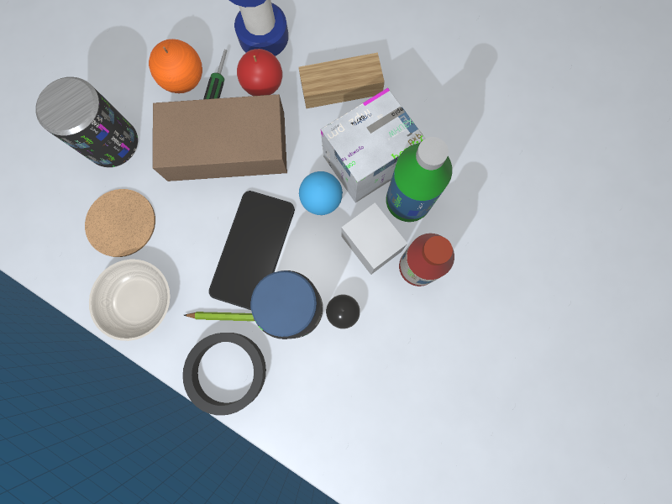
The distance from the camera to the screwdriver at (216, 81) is 61.5cm.
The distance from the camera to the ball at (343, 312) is 53.4cm.
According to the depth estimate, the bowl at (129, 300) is 57.9cm from the camera.
